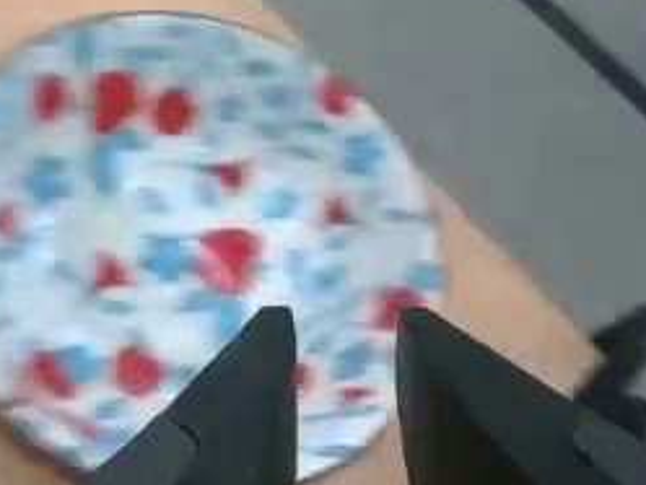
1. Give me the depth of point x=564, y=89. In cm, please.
Looks like 179.2 centimetres.
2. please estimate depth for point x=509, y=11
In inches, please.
Close to 72.8 inches.
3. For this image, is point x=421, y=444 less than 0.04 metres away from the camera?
no
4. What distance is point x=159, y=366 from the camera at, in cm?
21.7 centimetres, roughly.
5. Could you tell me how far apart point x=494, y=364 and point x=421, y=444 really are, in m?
Best guess: 0.014 metres.
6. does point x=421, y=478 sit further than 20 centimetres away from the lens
no
